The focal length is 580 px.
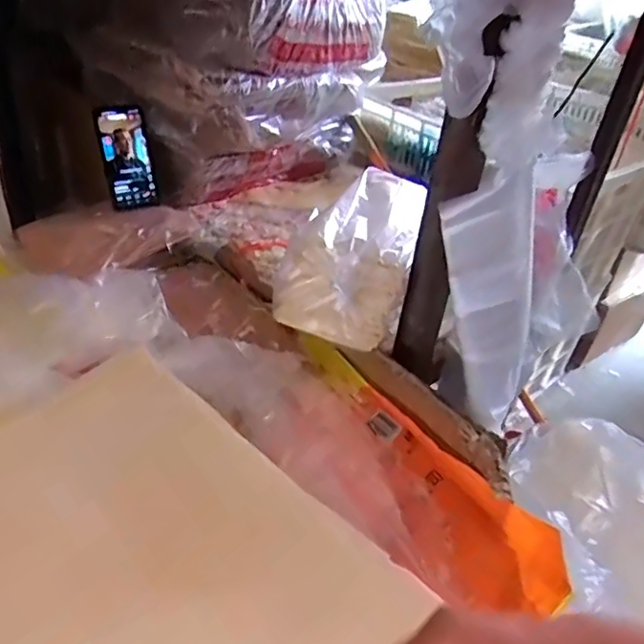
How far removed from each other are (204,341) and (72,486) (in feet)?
0.704

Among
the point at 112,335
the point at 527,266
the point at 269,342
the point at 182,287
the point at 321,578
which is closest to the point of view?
the point at 527,266

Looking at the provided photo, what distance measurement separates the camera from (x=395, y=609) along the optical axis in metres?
0.575

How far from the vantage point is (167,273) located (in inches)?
34.30

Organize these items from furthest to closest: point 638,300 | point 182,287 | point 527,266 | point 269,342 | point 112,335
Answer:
point 638,300 > point 182,287 > point 269,342 > point 112,335 > point 527,266

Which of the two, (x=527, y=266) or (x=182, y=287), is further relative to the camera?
(x=182, y=287)

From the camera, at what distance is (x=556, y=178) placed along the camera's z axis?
2.714 feet

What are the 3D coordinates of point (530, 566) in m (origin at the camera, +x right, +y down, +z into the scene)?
(0.197, 0.231, 0.544)

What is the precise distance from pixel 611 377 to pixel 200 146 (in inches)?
53.52

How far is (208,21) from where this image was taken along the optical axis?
2.772 feet

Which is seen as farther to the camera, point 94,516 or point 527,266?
point 94,516

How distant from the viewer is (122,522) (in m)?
0.614

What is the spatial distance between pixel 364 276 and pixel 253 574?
0.338 metres

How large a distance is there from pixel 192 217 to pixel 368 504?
567mm

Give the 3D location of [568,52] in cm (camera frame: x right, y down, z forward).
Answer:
(67.0, -73.5, 156.7)

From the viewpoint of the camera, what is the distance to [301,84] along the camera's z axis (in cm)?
96.9

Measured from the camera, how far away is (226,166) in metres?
0.968

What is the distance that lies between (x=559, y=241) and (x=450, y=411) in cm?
35.5

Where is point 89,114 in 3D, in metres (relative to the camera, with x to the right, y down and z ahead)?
(-0.360, -0.322, 0.891)

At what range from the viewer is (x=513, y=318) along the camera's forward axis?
22.26 inches

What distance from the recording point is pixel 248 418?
2.113 feet

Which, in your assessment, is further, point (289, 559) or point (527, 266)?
point (289, 559)

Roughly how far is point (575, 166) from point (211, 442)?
1.958 ft
